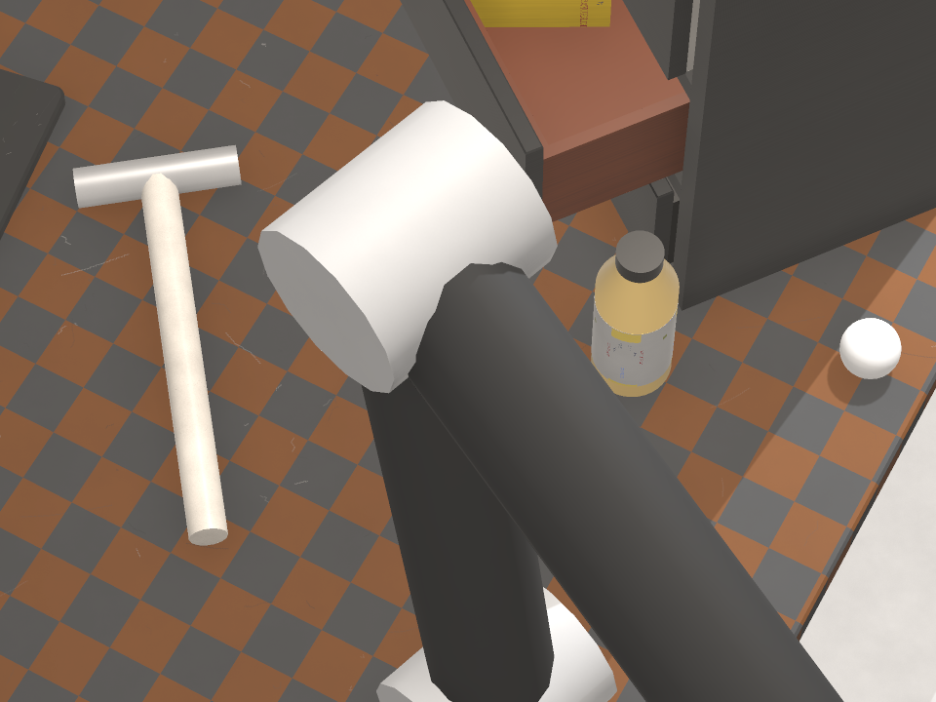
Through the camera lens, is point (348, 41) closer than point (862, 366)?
No

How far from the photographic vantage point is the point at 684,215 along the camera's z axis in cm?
207.5

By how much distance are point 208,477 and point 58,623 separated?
0.132m

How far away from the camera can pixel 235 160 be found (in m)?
2.196

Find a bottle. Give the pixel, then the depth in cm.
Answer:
[635,316], 204.7 cm

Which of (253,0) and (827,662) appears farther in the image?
(827,662)

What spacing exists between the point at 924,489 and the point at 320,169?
1008 mm

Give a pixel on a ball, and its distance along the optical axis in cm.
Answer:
(870, 348), 211.4 cm

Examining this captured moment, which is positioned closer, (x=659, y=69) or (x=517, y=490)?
(x=517, y=490)

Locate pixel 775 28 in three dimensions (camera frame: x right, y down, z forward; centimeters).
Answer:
(17.8, -18.7, 190.1)

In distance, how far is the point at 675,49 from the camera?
6.313 feet

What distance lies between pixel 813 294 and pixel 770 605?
0.692 meters

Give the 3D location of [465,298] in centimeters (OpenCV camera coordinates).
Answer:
(-0.1, -2.4, 150.5)

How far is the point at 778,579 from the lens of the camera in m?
2.081

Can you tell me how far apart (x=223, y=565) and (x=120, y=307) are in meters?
0.201

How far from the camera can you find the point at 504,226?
4.975 ft

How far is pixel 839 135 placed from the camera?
6.733 feet

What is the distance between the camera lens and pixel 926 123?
209.1 centimetres

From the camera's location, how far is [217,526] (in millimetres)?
2074
